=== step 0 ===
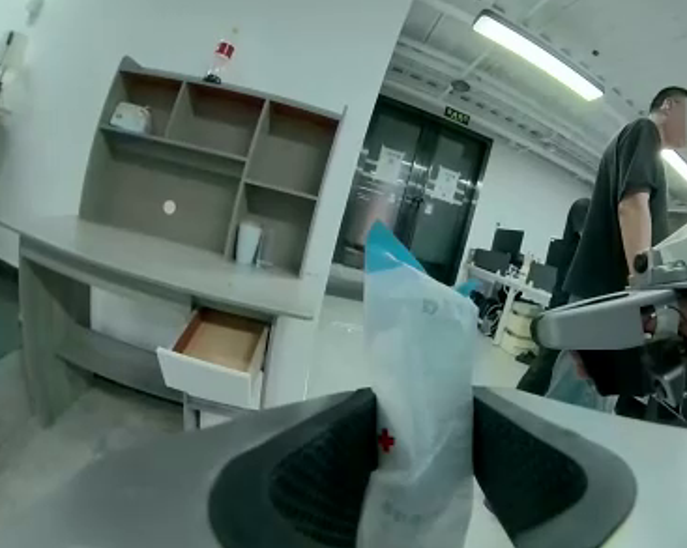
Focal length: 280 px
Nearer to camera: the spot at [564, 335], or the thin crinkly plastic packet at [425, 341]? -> the thin crinkly plastic packet at [425, 341]
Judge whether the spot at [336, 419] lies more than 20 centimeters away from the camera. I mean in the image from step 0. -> no
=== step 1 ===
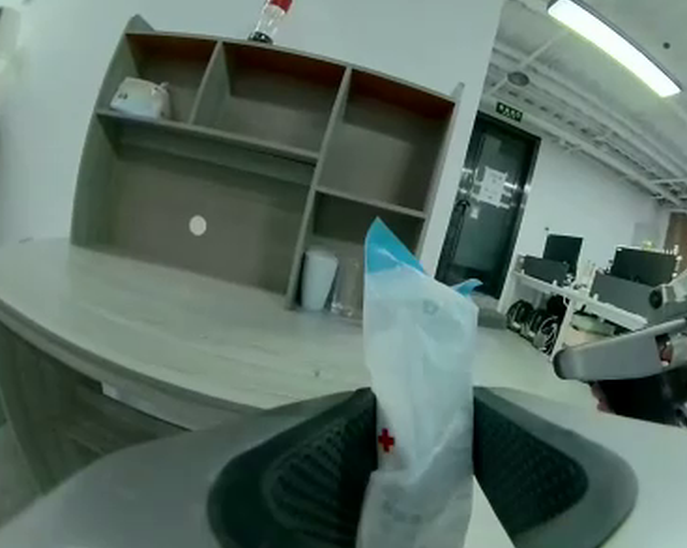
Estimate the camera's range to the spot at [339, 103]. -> about 55.7 centimeters
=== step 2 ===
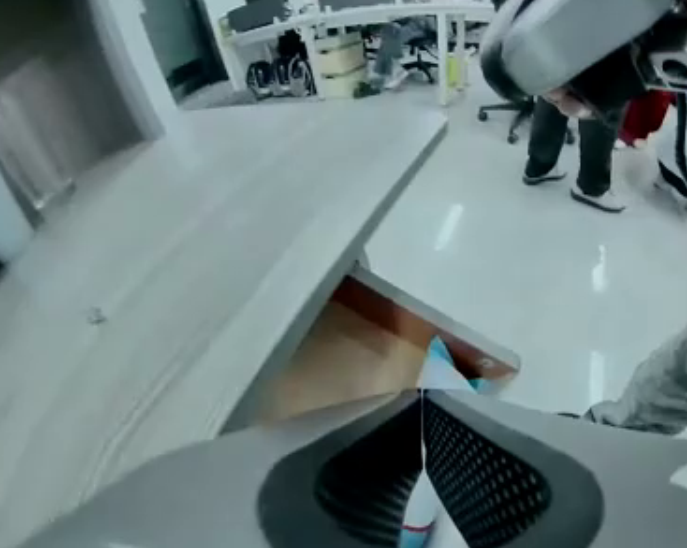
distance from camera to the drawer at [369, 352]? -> about 23.4 centimeters
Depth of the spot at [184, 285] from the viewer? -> about 12.3 centimeters
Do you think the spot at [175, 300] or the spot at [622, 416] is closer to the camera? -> the spot at [175, 300]
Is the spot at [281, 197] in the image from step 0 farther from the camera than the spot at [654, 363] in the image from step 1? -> yes
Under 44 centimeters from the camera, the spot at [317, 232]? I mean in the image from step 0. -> no
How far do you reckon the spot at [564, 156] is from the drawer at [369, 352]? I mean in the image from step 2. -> about 170.1 centimeters
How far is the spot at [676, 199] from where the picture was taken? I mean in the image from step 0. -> about 243.5 centimeters
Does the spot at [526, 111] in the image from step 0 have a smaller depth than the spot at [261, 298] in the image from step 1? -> no
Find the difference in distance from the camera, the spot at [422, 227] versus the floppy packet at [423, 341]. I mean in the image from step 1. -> about 51.2 centimeters
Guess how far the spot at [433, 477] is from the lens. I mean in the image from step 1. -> about 8.6 centimeters
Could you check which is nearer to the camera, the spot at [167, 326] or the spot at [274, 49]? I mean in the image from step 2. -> the spot at [167, 326]
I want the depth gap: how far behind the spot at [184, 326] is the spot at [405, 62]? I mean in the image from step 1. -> about 15.4 centimeters
